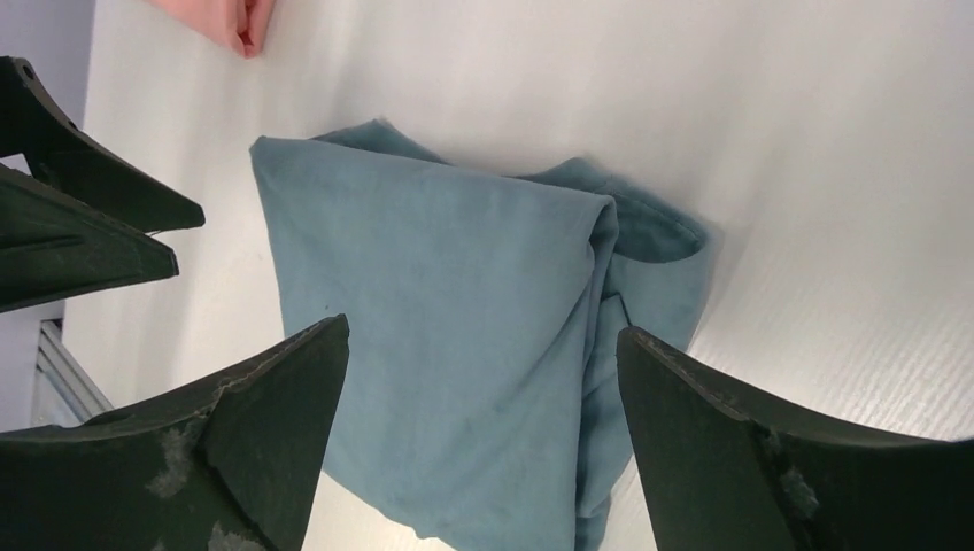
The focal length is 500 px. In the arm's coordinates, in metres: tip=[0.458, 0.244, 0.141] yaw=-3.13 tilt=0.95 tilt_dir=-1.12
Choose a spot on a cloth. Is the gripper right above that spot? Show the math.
Cloth: pixel (488, 272)
Spot straight below the gripper: (597, 301)
Error right in the image ≈ -0.057 m
Error up in the image ≈ 0.013 m
Image right, in the arm's axes = (cos(yaw), sin(yaw)) = (cos(-3.13), sin(-3.13)) = (-1.000, -0.012)
Image up, in the arm's axes = (-sin(yaw), cos(yaw)) = (0.012, -1.000)
Move = error right × image right + error up × image up = -0.057 × (-1.000, -0.012) + 0.013 × (0.012, -1.000) = (0.057, -0.012) m
Goal = tip + move = (0.458, 0.244) + (0.057, -0.012) = (0.515, 0.232) m
Distance to move = √(0.057² + (-0.012)²) = 0.058 m
Lined up (within 0.02 m)? 0.058 ≥ 0.02, so no
